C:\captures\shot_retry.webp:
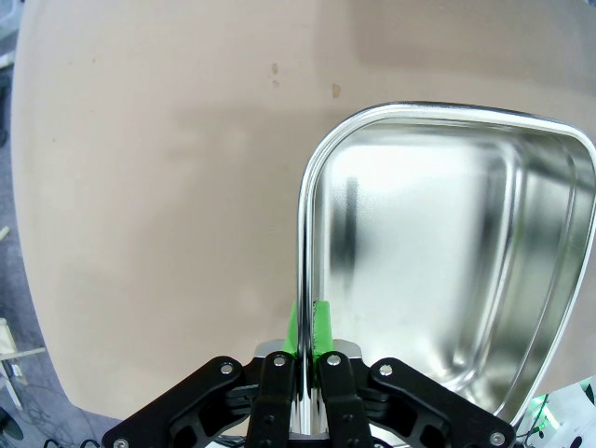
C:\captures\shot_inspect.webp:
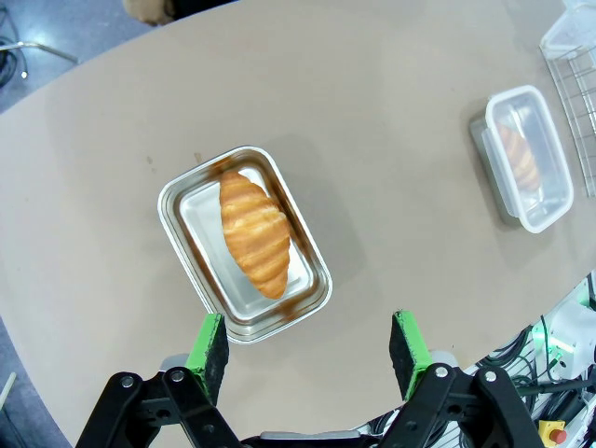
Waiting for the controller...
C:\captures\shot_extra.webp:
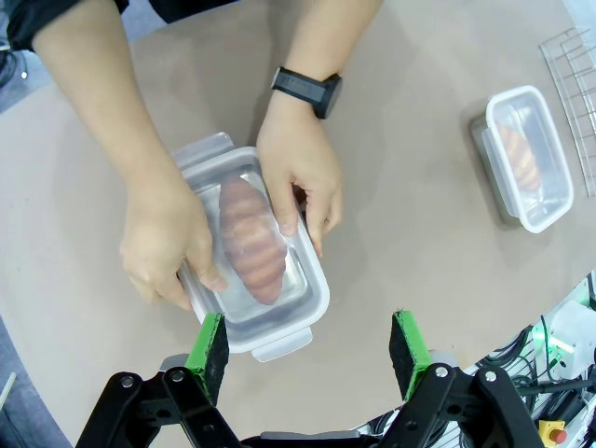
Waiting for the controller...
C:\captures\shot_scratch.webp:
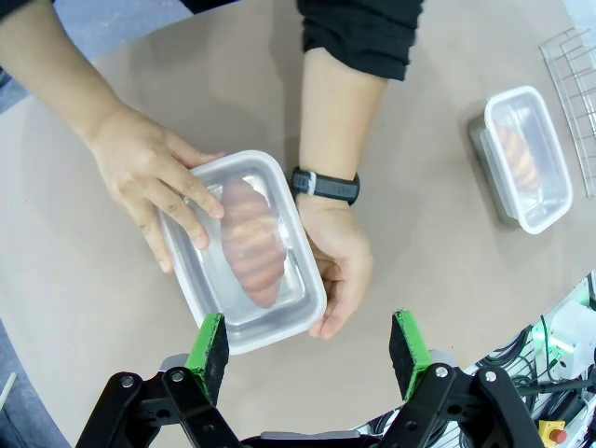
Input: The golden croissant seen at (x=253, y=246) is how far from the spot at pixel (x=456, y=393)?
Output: 27.7 centimeters.
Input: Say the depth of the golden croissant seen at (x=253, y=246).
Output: 34.5 centimeters.
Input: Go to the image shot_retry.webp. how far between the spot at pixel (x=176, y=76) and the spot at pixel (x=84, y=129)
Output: 11.2 centimeters.
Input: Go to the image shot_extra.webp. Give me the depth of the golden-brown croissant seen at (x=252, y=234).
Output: 33.7 centimeters.
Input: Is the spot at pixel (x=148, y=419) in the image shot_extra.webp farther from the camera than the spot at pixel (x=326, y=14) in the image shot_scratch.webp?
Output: No.
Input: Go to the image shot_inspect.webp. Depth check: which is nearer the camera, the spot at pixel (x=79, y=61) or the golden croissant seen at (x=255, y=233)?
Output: The golden croissant seen at (x=255, y=233).
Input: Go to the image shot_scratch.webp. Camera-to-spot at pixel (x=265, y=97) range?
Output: 37.7 centimeters.
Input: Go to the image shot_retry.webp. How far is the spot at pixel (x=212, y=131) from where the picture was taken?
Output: 29.1 centimeters.
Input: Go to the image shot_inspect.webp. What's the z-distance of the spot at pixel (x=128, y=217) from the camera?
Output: 36.2 centimeters.
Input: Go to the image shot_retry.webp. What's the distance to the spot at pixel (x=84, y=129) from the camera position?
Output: 28.4 centimeters.
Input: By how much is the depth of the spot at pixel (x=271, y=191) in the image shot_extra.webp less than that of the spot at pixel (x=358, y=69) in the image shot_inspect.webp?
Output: 7.1 centimeters.
